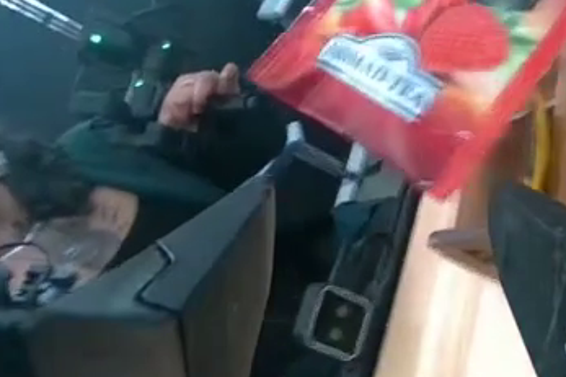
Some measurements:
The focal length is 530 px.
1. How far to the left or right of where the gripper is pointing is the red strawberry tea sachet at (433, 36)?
Right 14 millimeters.
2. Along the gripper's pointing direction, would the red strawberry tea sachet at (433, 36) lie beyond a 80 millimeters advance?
No.
